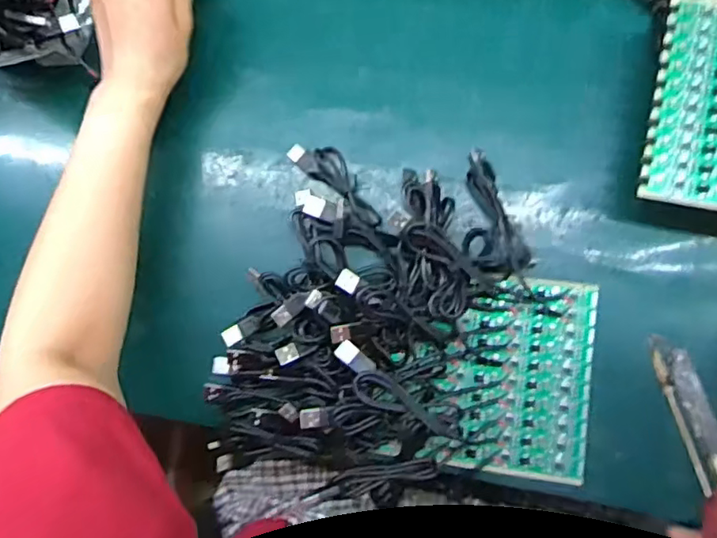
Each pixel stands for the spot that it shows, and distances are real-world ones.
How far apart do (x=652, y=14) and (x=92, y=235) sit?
44.0 centimetres

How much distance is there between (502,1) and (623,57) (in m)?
0.10

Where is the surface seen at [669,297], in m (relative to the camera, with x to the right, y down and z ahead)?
(0.227, 0.021, 0.415)

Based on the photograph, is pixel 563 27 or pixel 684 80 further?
pixel 563 27

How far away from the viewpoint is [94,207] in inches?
15.02

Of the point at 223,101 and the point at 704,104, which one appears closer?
the point at 704,104

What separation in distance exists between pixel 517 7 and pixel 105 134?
329 millimetres

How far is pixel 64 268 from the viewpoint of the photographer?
36.1 cm

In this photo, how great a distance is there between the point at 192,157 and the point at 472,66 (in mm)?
242

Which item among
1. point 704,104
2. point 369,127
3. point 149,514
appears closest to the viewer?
point 149,514

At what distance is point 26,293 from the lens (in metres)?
0.36

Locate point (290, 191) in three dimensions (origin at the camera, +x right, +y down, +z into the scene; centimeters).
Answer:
(-5.3, -6.1, 44.9)

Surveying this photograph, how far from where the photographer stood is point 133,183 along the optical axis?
40.8cm

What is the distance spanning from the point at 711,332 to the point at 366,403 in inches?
9.99

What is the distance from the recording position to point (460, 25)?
1.482ft

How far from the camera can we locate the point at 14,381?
1.088 ft

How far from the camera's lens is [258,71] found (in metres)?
0.48

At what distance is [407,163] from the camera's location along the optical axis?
17.61 inches

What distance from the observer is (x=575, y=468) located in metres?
0.41

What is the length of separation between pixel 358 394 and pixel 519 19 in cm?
31.9

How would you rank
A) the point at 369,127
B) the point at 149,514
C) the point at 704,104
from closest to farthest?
the point at 149,514 → the point at 704,104 → the point at 369,127

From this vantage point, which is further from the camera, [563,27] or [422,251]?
[563,27]

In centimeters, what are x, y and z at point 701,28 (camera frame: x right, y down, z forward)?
(23.5, -16.5, 39.0)
